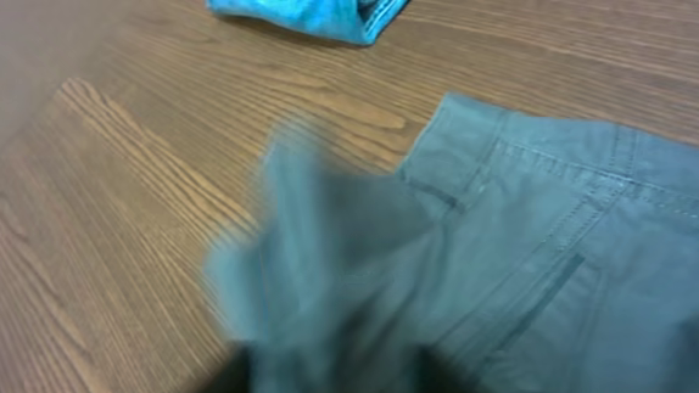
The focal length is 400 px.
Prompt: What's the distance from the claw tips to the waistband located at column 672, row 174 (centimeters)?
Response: 19.6 cm.

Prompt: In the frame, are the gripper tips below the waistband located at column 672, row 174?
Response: Yes.

